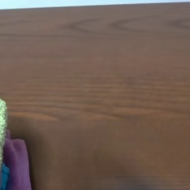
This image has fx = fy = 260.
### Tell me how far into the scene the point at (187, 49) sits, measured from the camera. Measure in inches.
17.7 in

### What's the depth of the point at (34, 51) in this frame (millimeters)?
448 mm

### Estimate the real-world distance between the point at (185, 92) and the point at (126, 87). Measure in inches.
3.1 in

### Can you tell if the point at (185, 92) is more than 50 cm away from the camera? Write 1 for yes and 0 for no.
0

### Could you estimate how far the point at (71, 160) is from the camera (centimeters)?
27.5 cm

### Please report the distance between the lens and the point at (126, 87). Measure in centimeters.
37.1 cm

